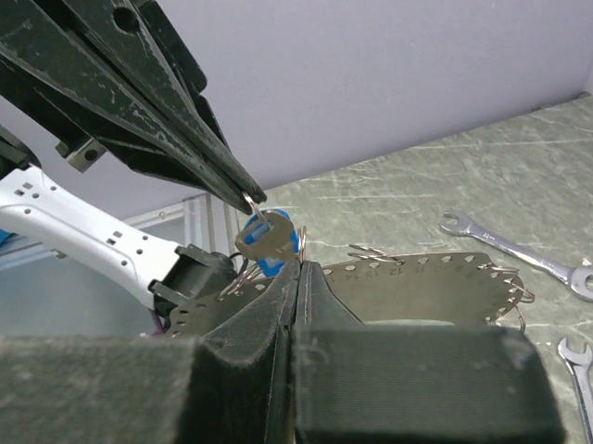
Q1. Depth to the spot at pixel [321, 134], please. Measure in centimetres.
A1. 69.7 centimetres.

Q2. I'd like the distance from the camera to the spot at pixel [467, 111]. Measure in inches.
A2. 28.9 inches.

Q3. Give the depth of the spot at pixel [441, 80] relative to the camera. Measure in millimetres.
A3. 675 millimetres.

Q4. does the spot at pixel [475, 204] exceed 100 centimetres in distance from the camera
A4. No.

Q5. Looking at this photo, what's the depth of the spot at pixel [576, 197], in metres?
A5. 0.568 metres.

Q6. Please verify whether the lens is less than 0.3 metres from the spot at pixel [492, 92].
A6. No.

